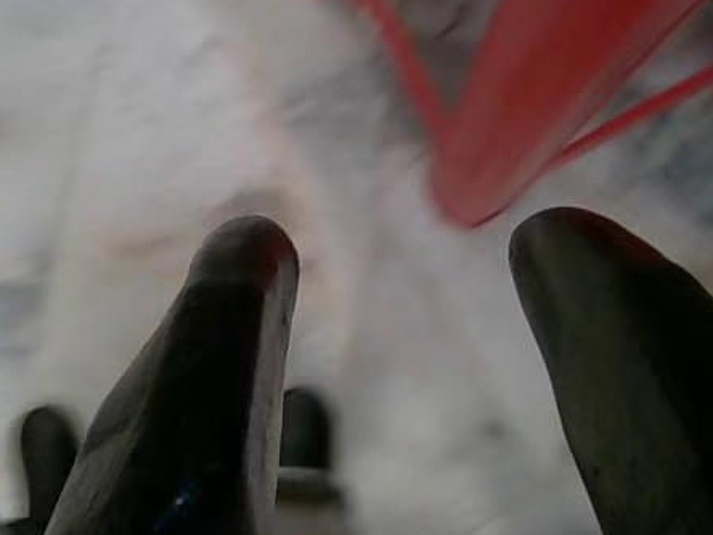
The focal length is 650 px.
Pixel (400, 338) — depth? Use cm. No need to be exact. 64 cm
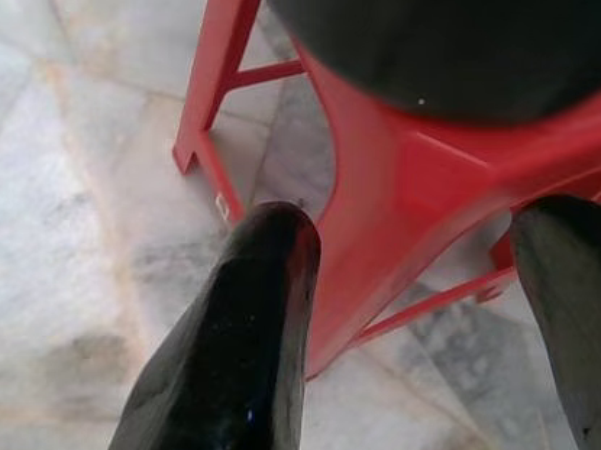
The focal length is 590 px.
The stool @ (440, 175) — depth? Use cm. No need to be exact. 29 cm
